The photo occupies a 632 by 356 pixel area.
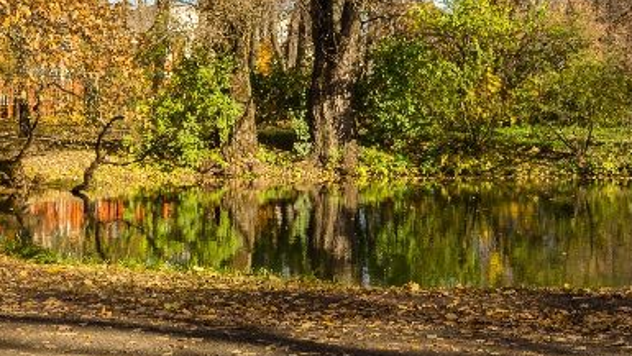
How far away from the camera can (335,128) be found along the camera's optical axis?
1205 inches

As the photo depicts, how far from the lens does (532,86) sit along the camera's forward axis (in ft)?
101

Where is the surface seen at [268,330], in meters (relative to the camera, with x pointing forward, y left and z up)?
(9.10, 0.37, -1.21)

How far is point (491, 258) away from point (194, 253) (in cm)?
435

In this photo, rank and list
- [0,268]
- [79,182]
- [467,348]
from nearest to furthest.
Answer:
[467,348]
[0,268]
[79,182]

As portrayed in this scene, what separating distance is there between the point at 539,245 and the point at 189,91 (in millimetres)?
14395

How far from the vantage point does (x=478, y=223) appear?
20375mm

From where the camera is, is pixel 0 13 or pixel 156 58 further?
pixel 156 58

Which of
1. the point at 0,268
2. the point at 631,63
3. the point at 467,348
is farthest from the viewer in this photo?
the point at 631,63

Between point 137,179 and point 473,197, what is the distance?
859 cm

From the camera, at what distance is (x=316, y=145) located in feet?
99.8

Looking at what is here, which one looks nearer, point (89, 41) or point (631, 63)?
point (89, 41)

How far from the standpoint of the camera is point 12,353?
8026 millimetres

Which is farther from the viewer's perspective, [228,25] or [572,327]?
[228,25]

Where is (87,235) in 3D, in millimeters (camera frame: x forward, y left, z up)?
(18905, 3711, -940)

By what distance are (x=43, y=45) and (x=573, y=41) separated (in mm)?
18890

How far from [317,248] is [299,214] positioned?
484 centimetres

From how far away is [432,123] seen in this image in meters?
31.9

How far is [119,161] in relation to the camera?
29.4 metres

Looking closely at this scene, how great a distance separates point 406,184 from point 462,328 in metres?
19.4

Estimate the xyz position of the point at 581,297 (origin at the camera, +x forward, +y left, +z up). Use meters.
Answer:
(11.12, -2.62, -1.18)

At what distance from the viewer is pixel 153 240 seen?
1846 cm

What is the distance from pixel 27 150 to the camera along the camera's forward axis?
26.7 m
